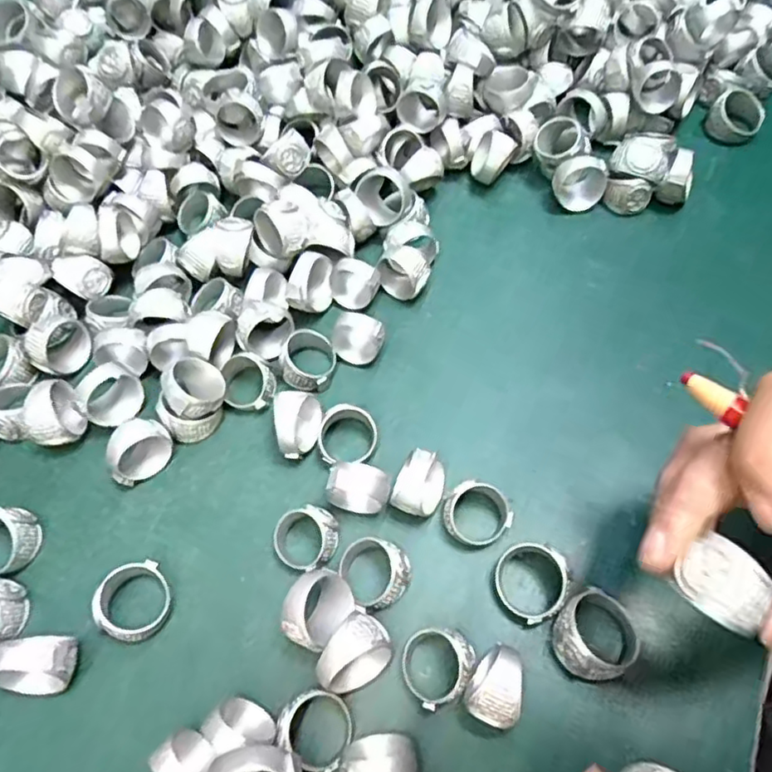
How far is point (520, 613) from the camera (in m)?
0.22
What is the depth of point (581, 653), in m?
0.21
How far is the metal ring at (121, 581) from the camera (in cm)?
23.3
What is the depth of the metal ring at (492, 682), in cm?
21.2
